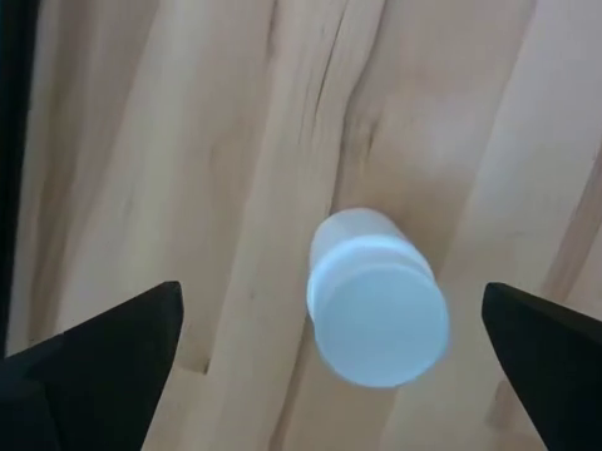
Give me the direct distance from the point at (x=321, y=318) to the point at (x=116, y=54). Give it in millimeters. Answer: Approximately 139 millimetres.
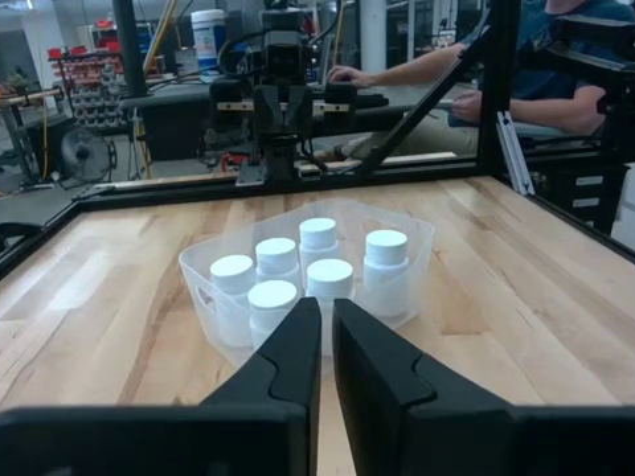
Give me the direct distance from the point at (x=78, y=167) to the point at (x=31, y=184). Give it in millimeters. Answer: Approximately 504 millimetres.
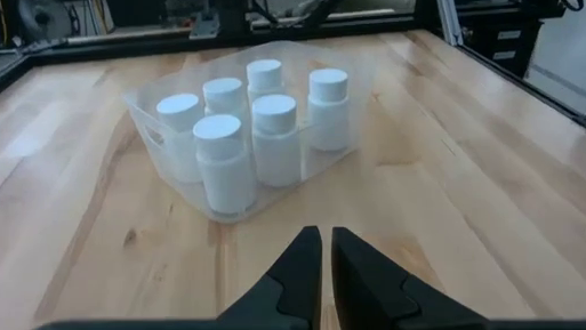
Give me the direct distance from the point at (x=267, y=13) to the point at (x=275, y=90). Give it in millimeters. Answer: Approximately 447 millimetres.
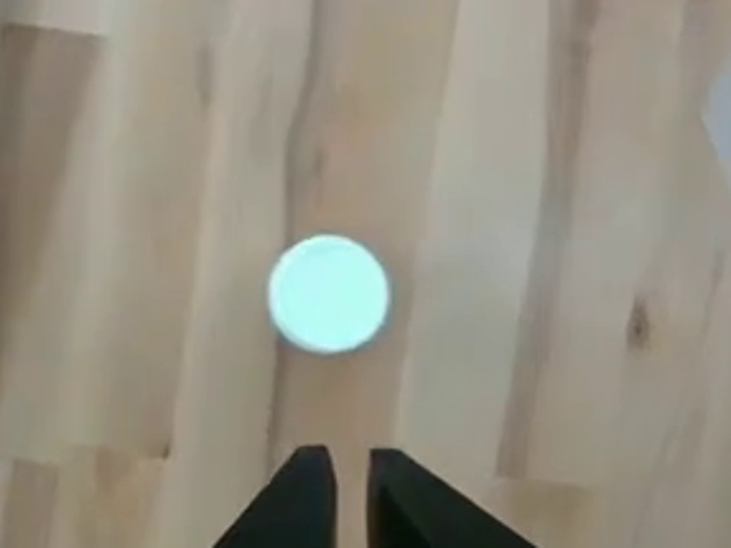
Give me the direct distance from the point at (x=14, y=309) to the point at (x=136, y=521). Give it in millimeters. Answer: Approximately 102 millimetres.
